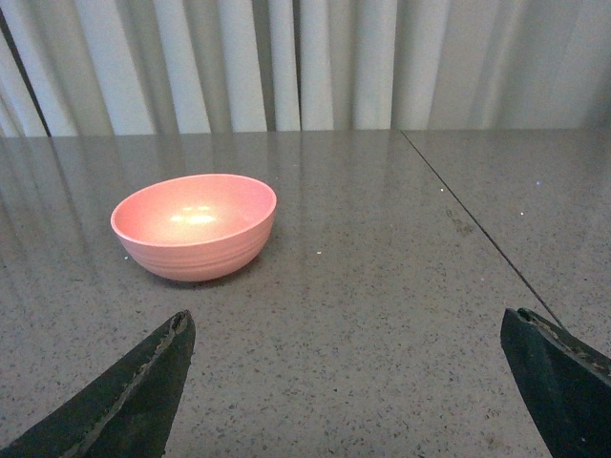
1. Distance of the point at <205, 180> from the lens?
39.0 centimeters
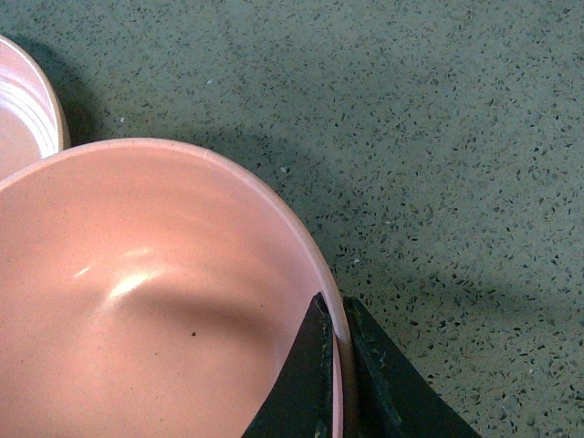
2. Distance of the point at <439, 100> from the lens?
17.0 centimeters
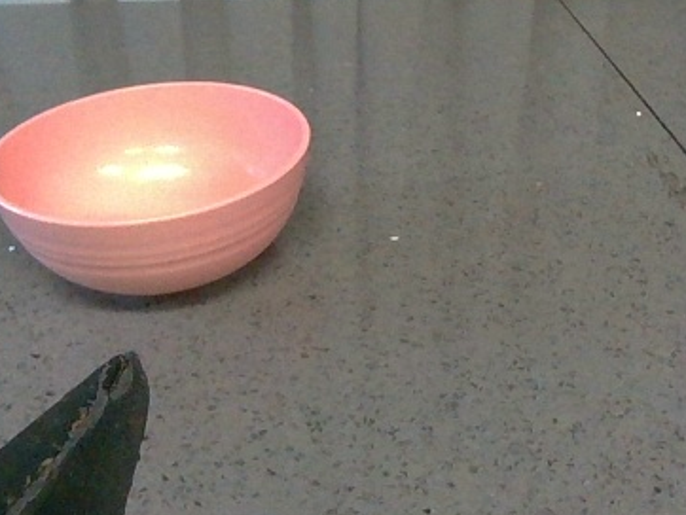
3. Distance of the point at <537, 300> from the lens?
31.9 centimeters
